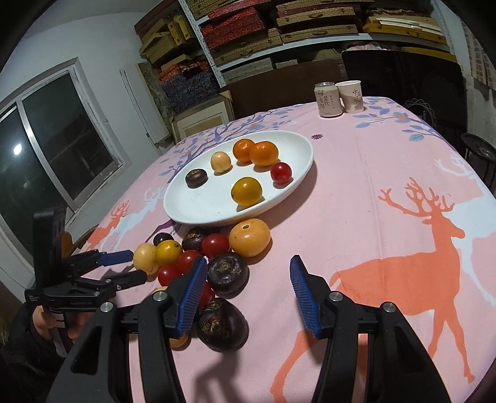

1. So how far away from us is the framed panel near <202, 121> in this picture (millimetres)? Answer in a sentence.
It's 1419 millimetres away.
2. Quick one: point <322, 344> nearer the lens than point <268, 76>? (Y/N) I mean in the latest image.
Y
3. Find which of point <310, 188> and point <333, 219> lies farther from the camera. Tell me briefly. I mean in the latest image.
Point <310, 188>, I'd say.
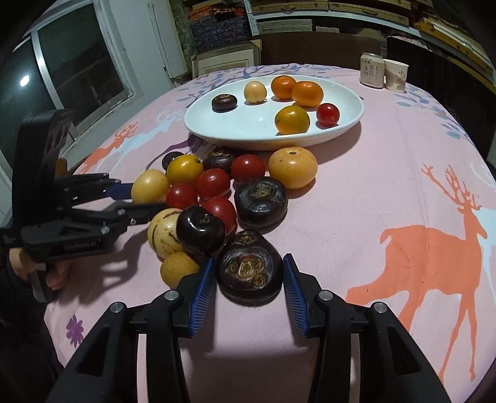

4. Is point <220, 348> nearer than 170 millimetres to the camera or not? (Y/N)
Y
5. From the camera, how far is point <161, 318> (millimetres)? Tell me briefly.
61 millimetres from the camera.
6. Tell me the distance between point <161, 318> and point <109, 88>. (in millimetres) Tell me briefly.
1659 millimetres
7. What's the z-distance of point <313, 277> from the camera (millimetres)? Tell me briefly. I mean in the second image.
93 millimetres.
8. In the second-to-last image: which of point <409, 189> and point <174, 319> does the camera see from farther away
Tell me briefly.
point <409, 189>
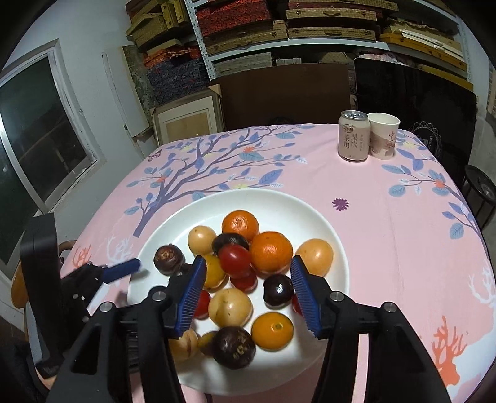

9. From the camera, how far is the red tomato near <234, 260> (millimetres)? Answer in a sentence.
I'd estimate 167 millimetres.
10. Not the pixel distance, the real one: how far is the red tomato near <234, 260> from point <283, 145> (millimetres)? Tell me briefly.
Just about 325 millimetres.
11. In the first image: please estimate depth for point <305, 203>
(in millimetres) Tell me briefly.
Roughly 228 millimetres from the viewpoint.
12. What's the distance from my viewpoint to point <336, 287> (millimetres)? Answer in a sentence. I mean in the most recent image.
Point <336, 287> sits about 158 millimetres away.
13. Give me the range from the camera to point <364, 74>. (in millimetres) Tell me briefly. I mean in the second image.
310 millimetres.
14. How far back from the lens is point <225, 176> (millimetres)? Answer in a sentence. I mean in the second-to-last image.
Its depth is about 164 millimetres.
